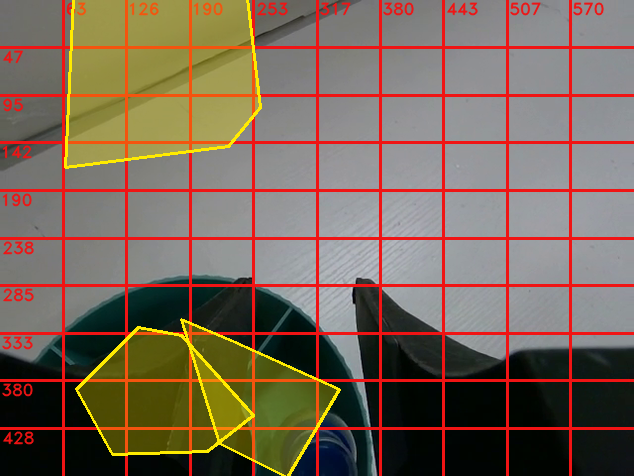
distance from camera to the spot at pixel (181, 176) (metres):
0.309
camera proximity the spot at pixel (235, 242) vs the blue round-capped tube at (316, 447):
blue round-capped tube at (316, 447)
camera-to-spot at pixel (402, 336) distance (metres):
0.088
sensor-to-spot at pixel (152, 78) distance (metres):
0.356
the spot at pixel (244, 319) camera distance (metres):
0.130
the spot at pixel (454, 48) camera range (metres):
0.389
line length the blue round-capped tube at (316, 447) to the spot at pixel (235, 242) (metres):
0.198
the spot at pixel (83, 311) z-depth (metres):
0.261
